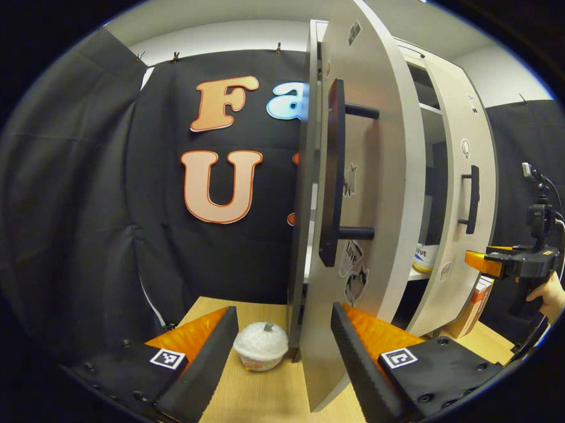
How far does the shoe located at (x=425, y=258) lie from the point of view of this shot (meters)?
0.370
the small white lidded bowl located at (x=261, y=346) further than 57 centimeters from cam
nope
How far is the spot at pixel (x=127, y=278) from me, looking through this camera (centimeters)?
54.6
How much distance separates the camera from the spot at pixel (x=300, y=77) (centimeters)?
71.5
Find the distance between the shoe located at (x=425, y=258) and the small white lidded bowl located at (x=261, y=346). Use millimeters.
436
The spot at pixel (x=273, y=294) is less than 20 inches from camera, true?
nope
